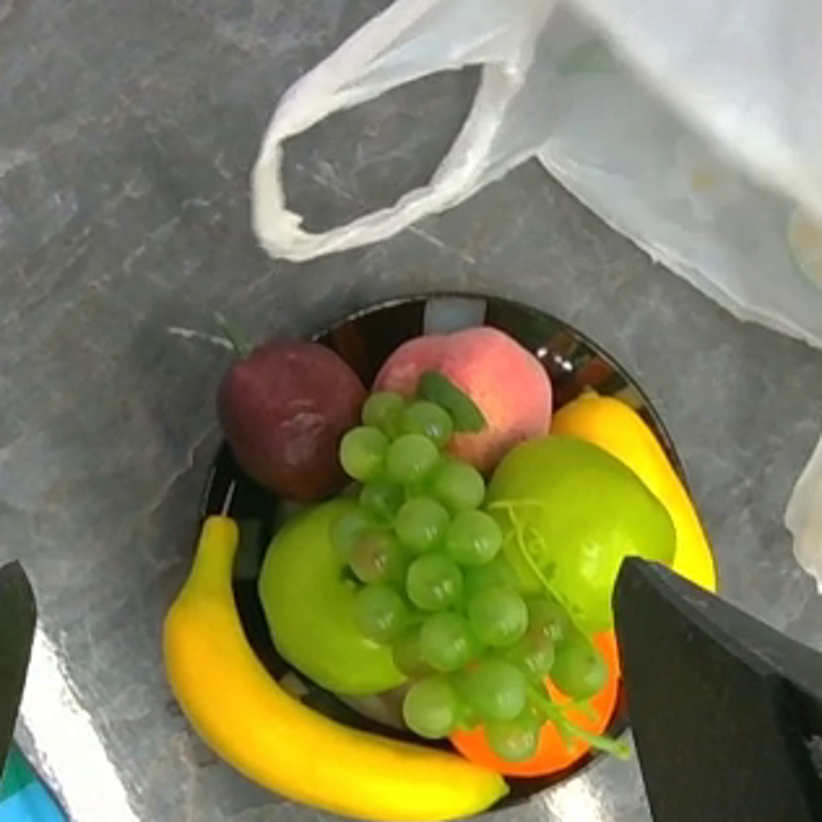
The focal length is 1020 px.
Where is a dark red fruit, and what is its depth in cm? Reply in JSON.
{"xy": [292, 396], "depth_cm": 37.4}
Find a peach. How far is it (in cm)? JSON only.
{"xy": [492, 370], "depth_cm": 38.6}
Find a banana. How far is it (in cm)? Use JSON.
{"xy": [313, 760], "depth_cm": 38.5}
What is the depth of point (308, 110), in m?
0.354
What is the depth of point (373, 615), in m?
0.336
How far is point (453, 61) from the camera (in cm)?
37.3
